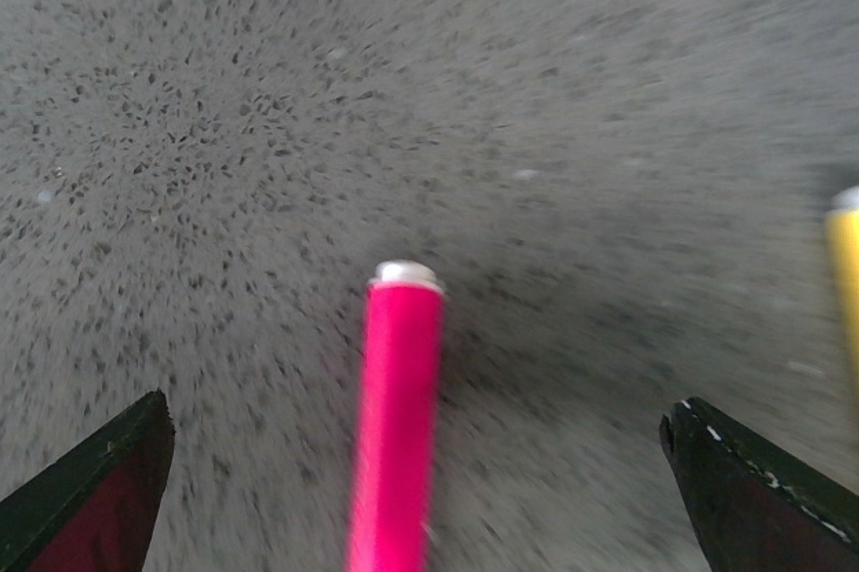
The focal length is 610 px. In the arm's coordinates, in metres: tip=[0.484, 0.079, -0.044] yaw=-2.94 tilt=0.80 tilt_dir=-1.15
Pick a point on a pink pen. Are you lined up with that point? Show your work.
Pink pen: at (392, 422)
Spot straight below the gripper: (428, 412)
Gap right in the picture ≈ -0.008 m
Gap up in the picture ≈ -0.003 m
Picture right, in the arm's axes = (cos(yaw), sin(yaw)) = (cos(-2.94), sin(-2.94)) = (-0.980, -0.200)
Picture up, in the arm's axes = (-sin(yaw), cos(yaw)) = (0.200, -0.980)
Move = gap right × picture right + gap up × picture up = -0.008 × (-0.980, -0.200) + (-0.003) × (0.200, -0.980) = (0.007, 0.005) m
Target = tip + move = (0.484, 0.079) + (0.007, 0.005) = (0.491, 0.084) m
Length of the move = √(0.007² + 0.005²) = 0.009 m
Lined up (within 0.02 m)? 0.009 < 0.02, so yes
